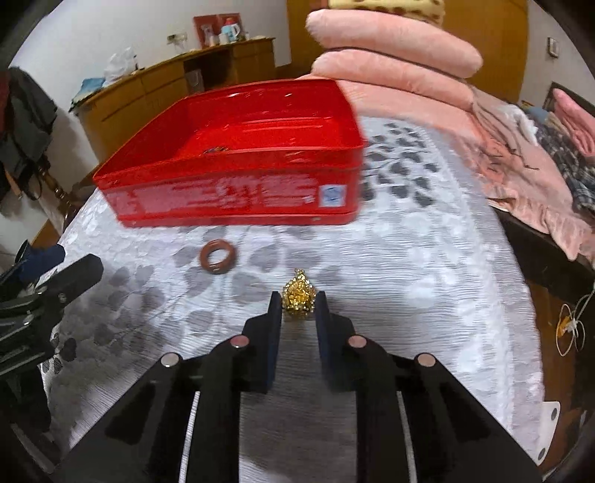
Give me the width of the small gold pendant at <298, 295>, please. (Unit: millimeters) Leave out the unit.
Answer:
19
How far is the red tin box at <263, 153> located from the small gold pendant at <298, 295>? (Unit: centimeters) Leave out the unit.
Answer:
8.7
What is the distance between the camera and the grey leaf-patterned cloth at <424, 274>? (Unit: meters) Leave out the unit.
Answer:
0.146
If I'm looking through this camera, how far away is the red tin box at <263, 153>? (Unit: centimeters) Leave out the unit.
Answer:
13.2
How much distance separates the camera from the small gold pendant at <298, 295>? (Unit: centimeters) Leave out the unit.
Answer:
12.2
